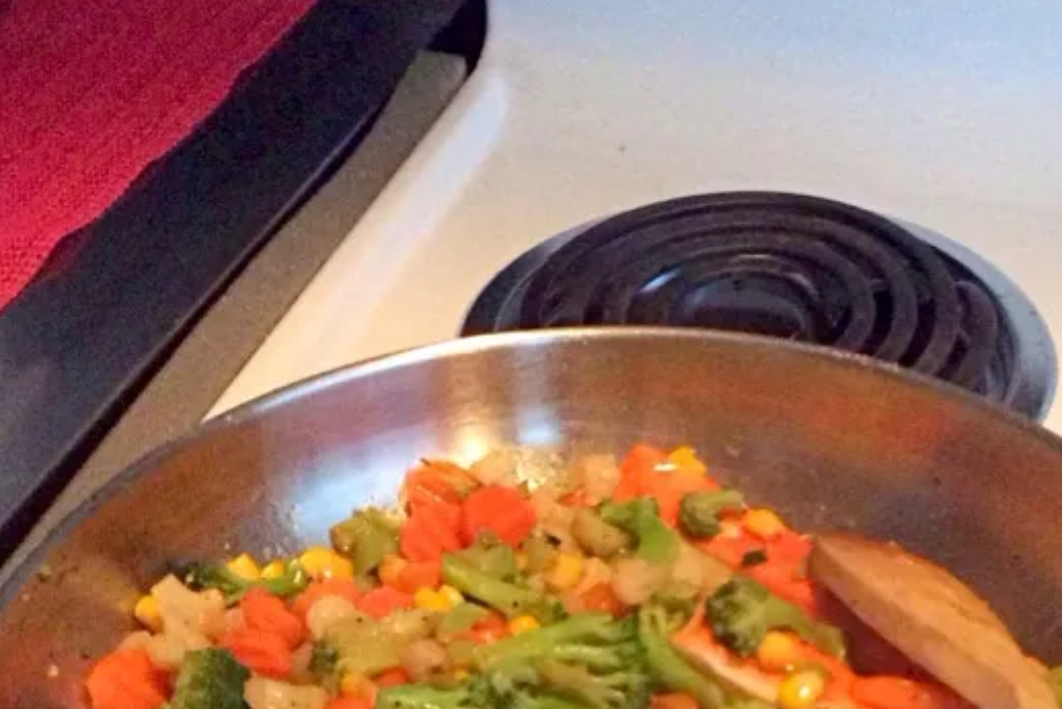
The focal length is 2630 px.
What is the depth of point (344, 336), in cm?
76.2
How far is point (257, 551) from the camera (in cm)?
70.3
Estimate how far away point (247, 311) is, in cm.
75.7
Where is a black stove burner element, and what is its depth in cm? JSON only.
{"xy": [787, 286], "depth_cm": 77.6}
